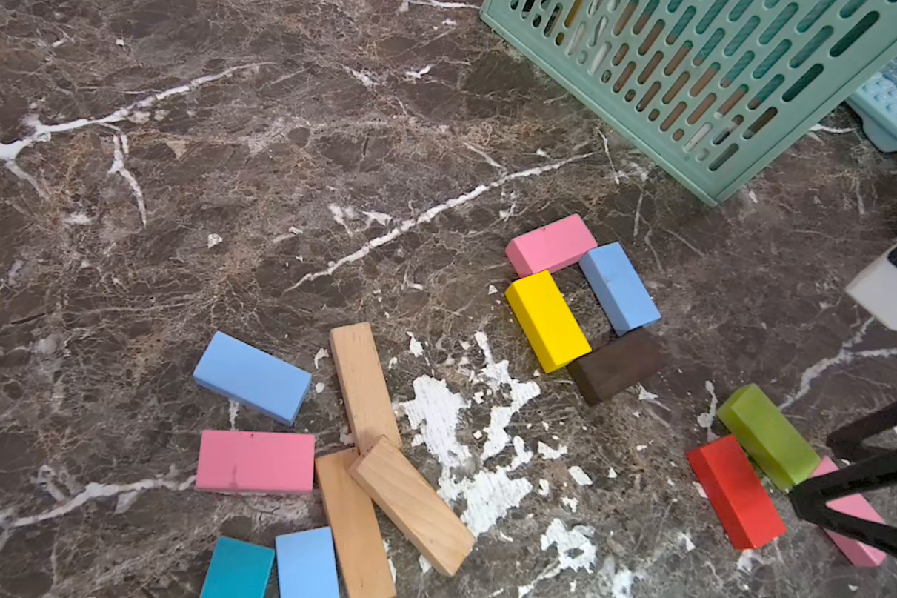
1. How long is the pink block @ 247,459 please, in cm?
Roughly 6.0 cm at its longest.
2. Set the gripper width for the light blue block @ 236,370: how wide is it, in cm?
Best guess: 3.0 cm.
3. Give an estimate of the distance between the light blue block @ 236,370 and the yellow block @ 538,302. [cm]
Straight line: 19.6 cm.
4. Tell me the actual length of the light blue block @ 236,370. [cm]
Probably 6.1 cm.
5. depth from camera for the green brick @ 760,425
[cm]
Looks like 31.3 cm.
